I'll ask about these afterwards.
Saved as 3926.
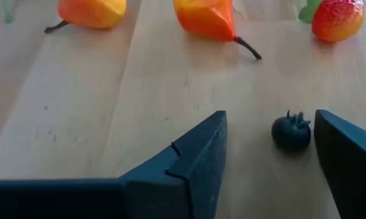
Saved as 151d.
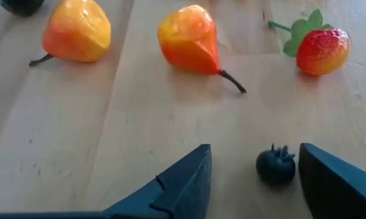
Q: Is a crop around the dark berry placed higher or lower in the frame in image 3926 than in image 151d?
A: higher
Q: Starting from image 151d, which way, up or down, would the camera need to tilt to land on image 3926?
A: down
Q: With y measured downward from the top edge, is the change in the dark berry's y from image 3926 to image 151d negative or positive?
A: positive
